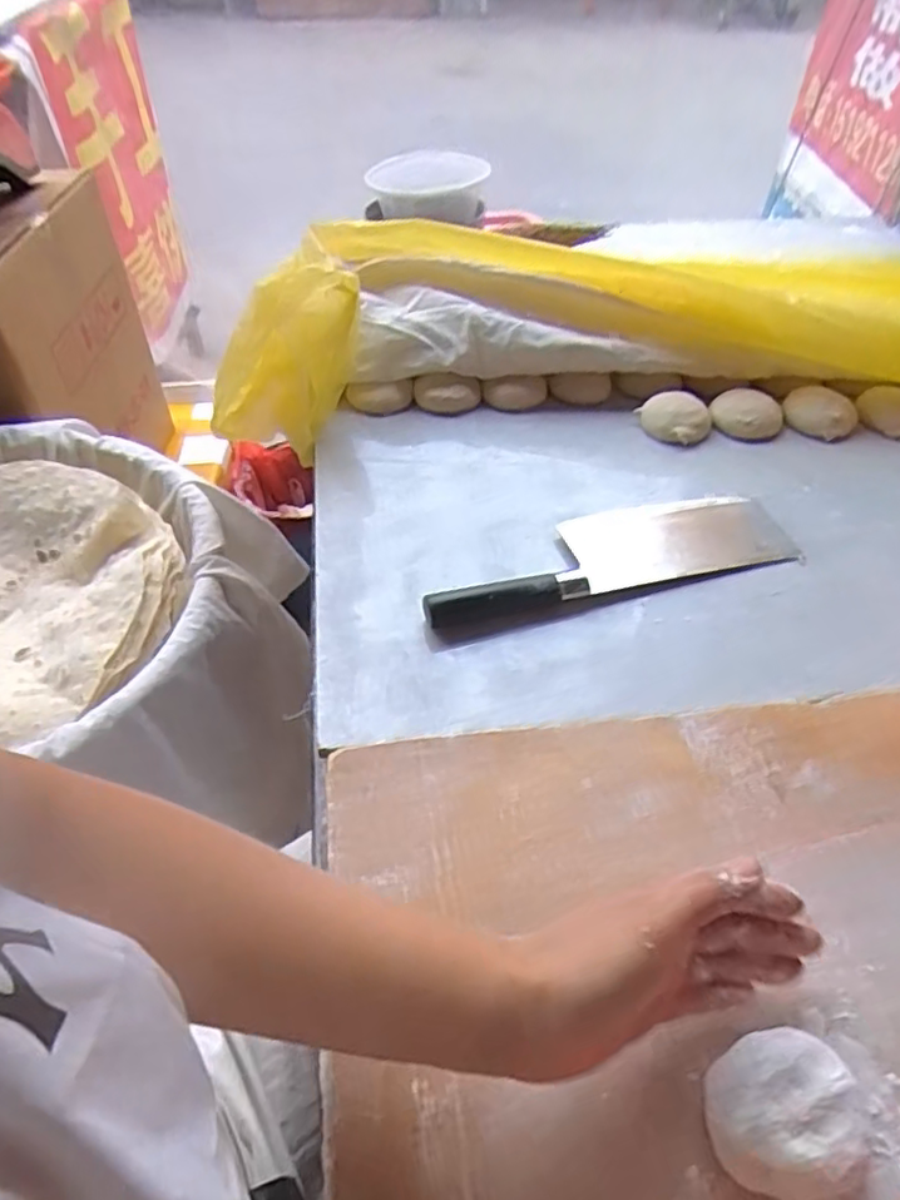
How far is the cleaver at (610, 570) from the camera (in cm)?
56.2
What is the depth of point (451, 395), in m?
0.695
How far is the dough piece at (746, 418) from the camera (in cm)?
68.9
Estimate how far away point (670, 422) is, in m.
0.674
